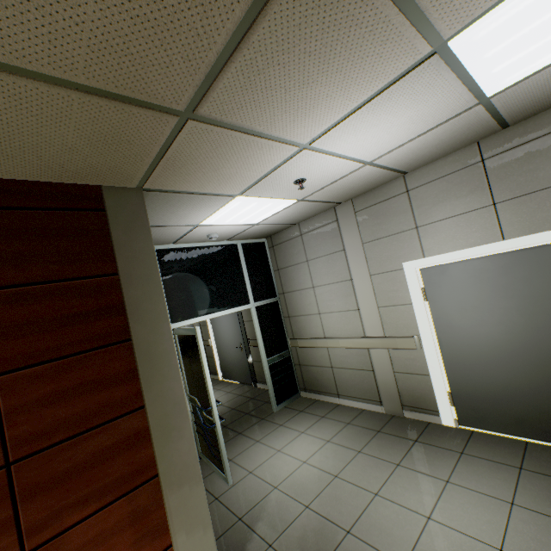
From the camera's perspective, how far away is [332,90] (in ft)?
5.31

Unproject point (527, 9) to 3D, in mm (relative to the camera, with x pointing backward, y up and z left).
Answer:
(-1349, 1300, -1233)

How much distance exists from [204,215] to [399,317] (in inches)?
117

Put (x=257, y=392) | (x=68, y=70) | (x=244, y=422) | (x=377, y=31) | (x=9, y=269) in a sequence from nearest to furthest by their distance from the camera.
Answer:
(x=68, y=70)
(x=377, y=31)
(x=9, y=269)
(x=244, y=422)
(x=257, y=392)

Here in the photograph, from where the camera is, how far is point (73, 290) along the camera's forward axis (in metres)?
1.89

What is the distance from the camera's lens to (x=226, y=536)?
105 inches

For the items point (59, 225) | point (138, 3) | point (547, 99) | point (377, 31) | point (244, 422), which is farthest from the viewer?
point (244, 422)

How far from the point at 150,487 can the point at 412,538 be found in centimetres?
213

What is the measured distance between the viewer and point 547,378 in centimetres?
281

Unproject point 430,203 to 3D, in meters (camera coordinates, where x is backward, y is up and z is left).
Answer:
(-3.41, 0.89, -1.91)

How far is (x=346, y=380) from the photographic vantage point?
4711 mm

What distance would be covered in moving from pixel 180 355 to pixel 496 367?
4.10m

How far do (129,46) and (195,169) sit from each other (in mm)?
1088

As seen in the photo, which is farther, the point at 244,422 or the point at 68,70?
the point at 244,422

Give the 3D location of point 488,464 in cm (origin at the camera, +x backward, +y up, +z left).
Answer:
(-282, -193, -218)

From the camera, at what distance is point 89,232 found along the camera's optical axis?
2.01 meters

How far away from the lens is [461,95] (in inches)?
77.8

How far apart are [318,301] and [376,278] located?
1.22 m

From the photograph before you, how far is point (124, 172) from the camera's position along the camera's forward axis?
78.2 inches

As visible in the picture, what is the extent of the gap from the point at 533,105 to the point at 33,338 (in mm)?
4252

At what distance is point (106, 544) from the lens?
1759 mm

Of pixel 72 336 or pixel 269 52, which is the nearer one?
pixel 269 52

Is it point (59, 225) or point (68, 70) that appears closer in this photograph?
point (68, 70)
